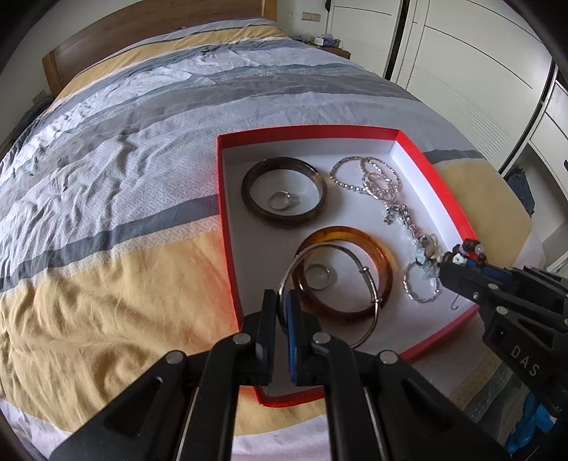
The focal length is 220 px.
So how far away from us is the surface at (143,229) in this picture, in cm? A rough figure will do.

Maybe 17 cm.

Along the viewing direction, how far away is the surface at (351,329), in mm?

136 mm, roughly.

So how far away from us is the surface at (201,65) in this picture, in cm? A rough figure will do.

Somewhere near 45 cm.

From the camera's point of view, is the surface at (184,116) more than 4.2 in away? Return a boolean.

true

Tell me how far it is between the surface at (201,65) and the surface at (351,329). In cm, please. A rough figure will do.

71 cm or so.

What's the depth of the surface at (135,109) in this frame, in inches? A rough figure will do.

Estimated at 12 in.

